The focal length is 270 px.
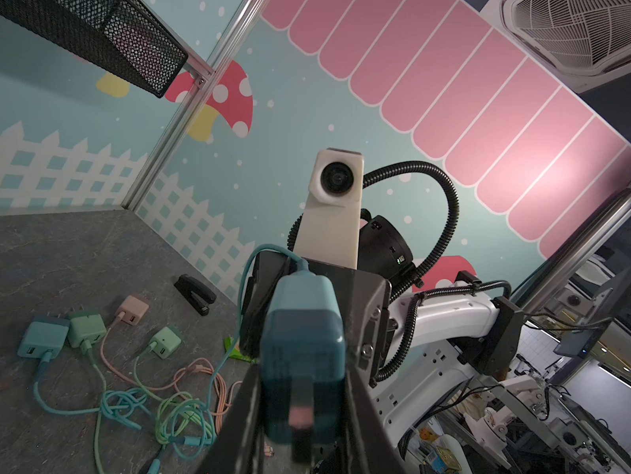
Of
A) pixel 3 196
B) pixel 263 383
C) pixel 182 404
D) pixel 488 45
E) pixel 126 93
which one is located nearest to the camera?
pixel 263 383

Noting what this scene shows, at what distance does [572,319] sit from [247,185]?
879 mm

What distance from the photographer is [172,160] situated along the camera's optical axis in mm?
768

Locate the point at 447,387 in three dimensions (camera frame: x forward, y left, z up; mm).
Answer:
(463, -219, -235)

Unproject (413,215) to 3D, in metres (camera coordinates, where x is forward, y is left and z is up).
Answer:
(0.725, -0.261, 0.055)

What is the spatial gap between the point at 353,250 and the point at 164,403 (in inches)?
15.46

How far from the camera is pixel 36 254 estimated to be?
1.413 ft

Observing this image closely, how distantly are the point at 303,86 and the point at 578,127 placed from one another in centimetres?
66.9

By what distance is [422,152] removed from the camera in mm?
702

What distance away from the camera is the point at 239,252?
0.779 metres

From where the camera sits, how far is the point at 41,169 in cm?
49.7

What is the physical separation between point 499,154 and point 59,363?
935 mm

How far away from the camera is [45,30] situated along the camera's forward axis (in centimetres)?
24.8

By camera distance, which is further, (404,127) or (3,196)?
(404,127)

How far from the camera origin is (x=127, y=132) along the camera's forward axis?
2.047 feet

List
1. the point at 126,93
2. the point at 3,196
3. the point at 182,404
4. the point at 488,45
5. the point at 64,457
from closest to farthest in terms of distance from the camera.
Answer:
the point at 64,457
the point at 182,404
the point at 3,196
the point at 126,93
the point at 488,45

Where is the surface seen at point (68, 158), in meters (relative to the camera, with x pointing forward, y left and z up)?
(0.532, 0.529, 0.157)

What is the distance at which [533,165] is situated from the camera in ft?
2.214

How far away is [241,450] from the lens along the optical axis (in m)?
0.062

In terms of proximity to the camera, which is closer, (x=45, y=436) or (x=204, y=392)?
(x=45, y=436)

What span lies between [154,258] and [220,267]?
18.7 cm

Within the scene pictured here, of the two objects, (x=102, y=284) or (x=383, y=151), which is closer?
(x=102, y=284)

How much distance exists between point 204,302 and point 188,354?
15.5 cm
